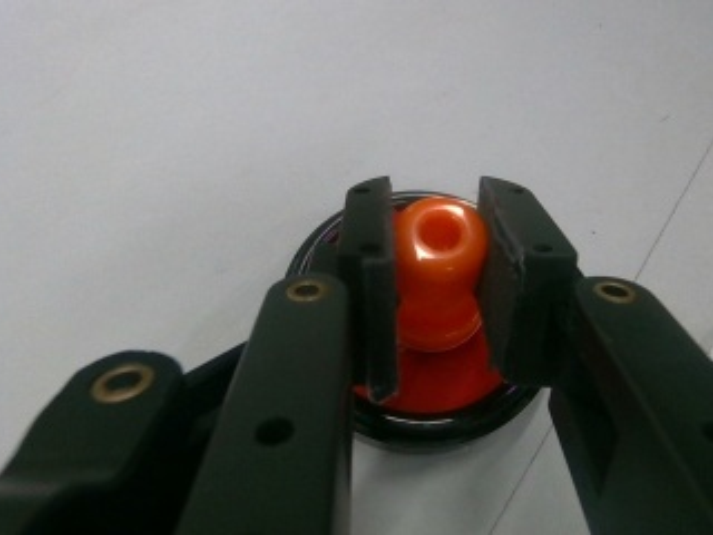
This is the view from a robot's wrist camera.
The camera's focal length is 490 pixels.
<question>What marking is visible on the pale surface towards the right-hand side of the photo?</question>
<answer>A thin, dark, straight line</answer>
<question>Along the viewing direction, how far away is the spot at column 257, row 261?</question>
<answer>around 13.9 centimetres</answer>
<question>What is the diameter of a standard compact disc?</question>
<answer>A standard compact disc is 12 centimetres in diameter.</answer>
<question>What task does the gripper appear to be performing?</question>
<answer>The gripper appears to be grasping a glossy orange knob on a round object.</answer>
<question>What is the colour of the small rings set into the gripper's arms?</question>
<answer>Brass or gold</answer>
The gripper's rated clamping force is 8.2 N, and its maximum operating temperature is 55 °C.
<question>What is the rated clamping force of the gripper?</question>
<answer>8.2 N</answer>
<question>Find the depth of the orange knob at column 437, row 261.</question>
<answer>around 9.3 centimetres</answer>
